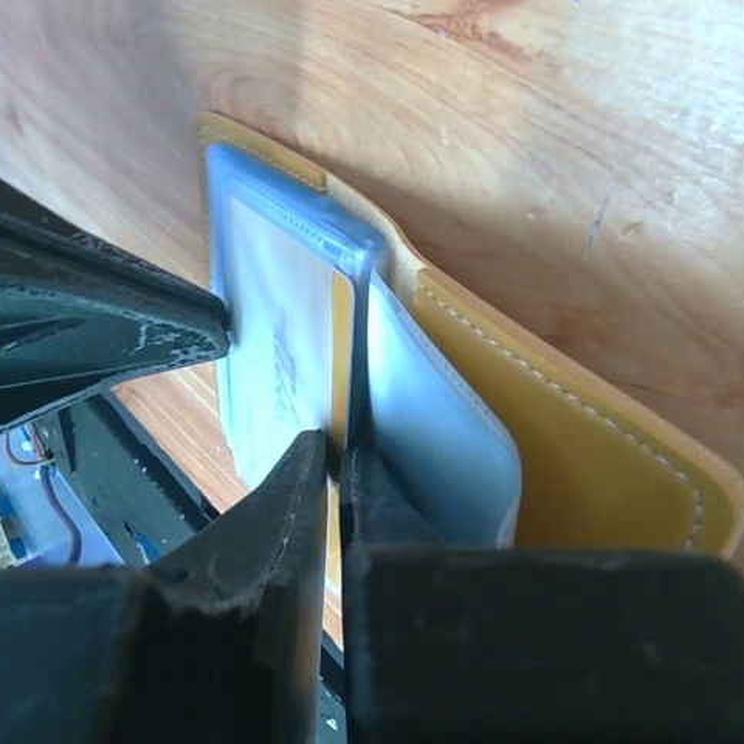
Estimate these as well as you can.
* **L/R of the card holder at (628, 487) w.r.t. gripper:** Right.
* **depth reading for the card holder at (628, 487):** 97 mm.
